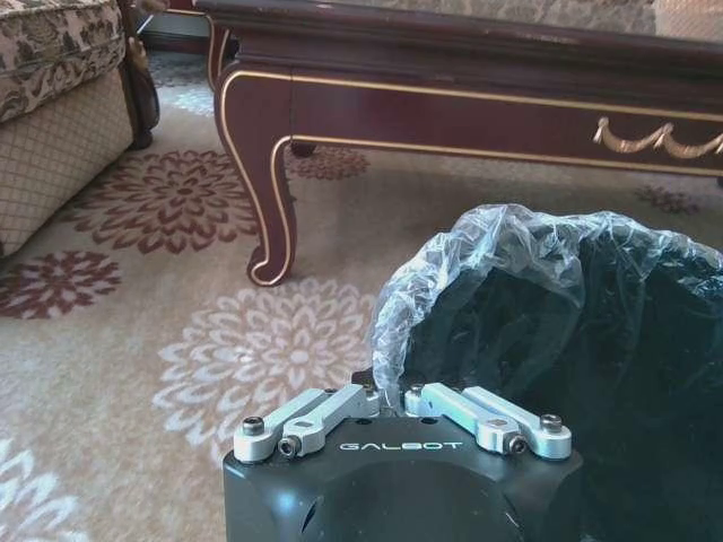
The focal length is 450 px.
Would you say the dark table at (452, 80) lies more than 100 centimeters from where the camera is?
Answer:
no
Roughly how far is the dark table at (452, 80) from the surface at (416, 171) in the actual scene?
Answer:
78.8 centimeters
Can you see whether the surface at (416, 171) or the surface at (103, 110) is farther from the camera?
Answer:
the surface at (416, 171)
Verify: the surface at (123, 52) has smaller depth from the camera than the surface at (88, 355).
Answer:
no
